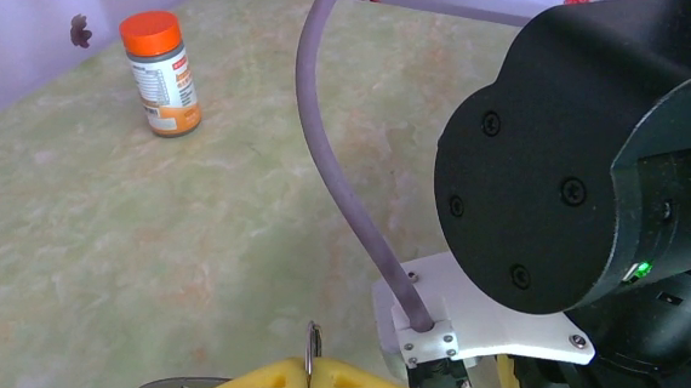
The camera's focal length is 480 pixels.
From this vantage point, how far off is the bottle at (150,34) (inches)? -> About 16.0 inches from the camera.
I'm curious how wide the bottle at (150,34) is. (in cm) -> I'd put it at 4.8 centimetres.
